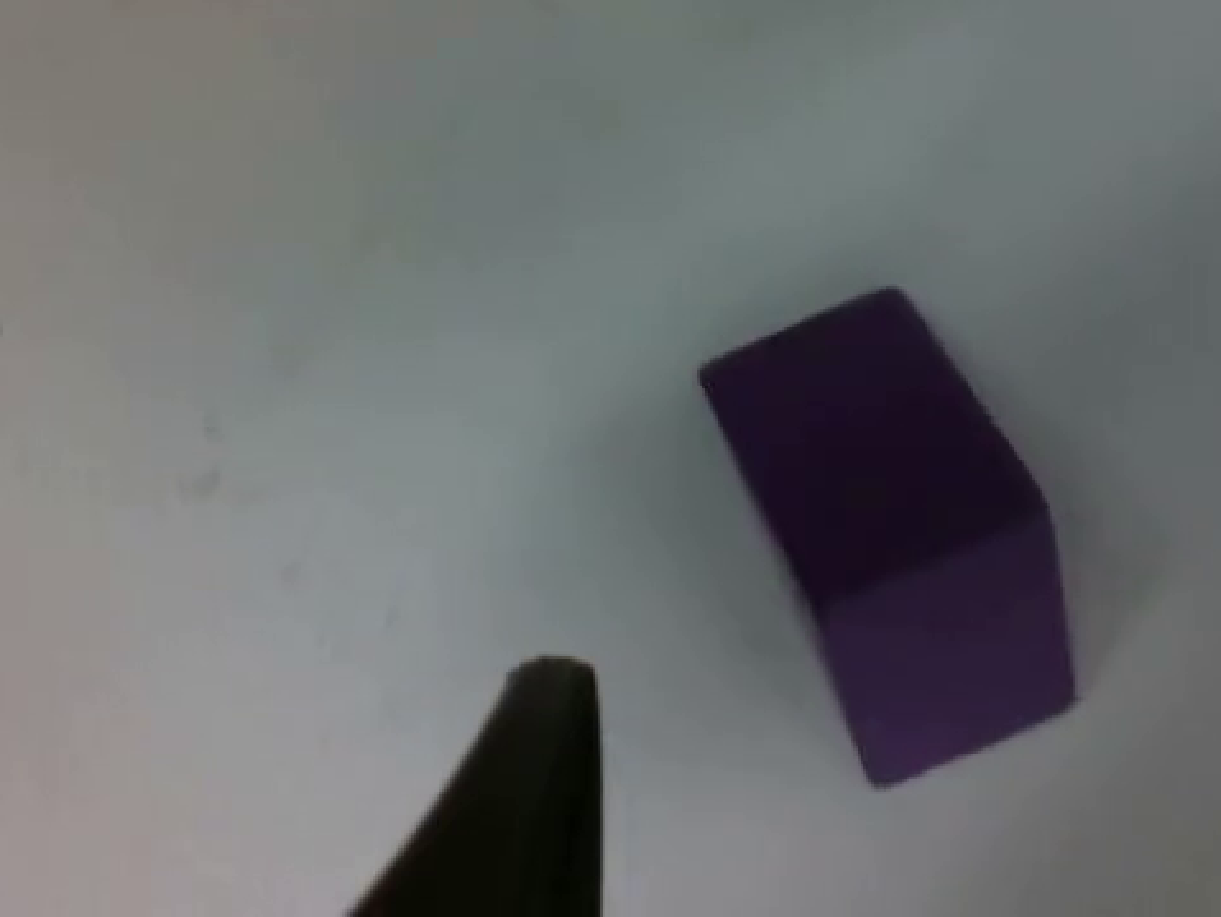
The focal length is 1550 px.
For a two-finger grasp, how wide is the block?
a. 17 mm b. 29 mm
b
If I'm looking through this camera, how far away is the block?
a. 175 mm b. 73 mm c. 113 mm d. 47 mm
a
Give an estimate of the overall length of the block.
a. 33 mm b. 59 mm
b
